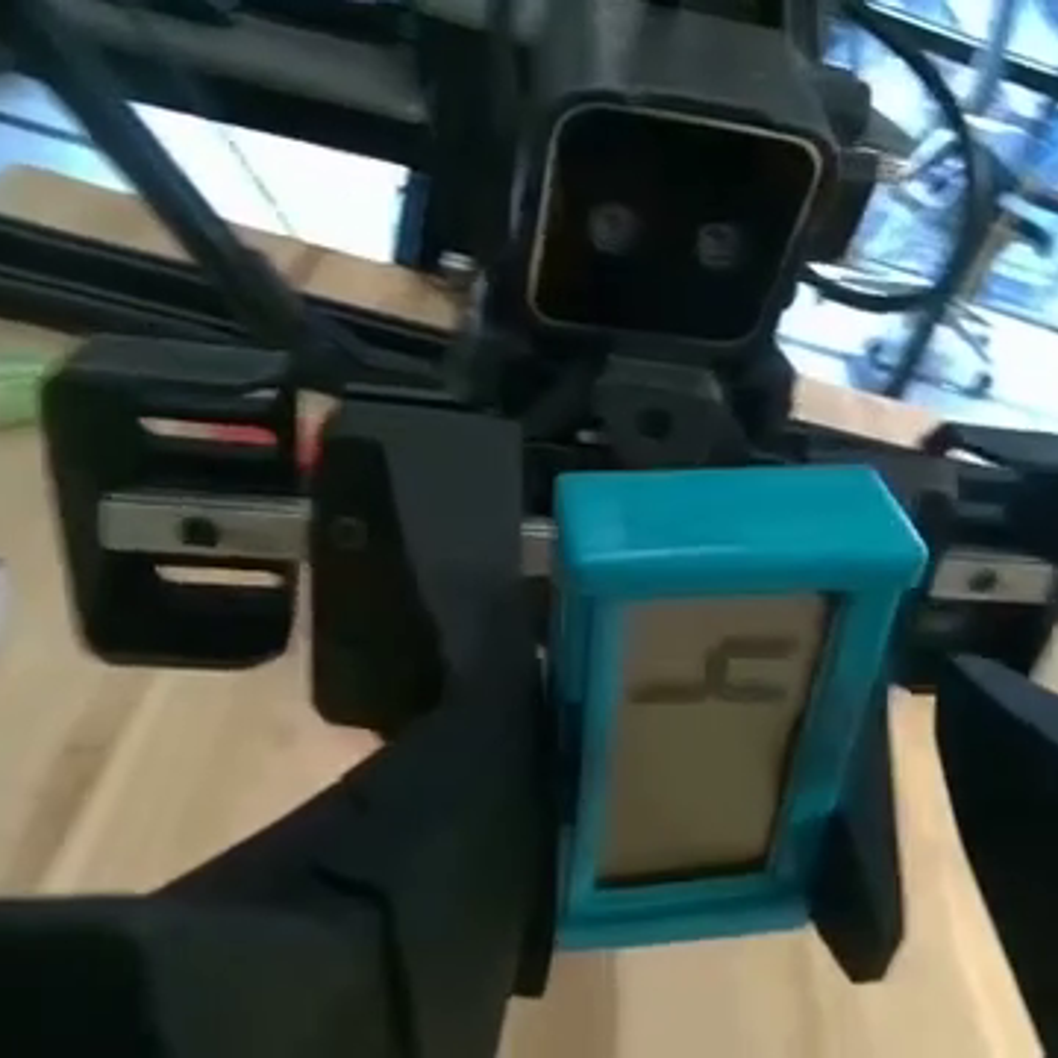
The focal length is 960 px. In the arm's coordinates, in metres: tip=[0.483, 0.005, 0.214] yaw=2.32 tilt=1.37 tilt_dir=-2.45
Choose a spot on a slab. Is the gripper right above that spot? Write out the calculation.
Slab: pixel (724, 706)
Spot straight below the gripper: below the picture
Gap right in the picture: about -0.007 m
Gap up in the picture: about -0.007 m, after correcting for the viewing angle (in raw pixels, the point is above the landing spot)
Picture right, in the arm's axes = (cos(yaw), sin(yaw)) = (cos(2.32), sin(2.32)) = (-0.681, 0.732)
Picture up, in the arm's axes = (-sin(yaw), cos(yaw)) = (-0.732, -0.681)
Move = gap right * picture right + gap up * picture up = -0.007 * (-0.681, 0.732) + (-0.007) * (-0.732, -0.681) = (0.010, 0.000) m
Goal = tip + move = (0.483, 0.005) + (0.010, 0.000) = (0.493, 0.005) m
Length of the move = sqrt(0.010^2 + 0.000^2) = 0.010 m
Lined up (within 0.02 m)? 0.010 < 0.02, so yes
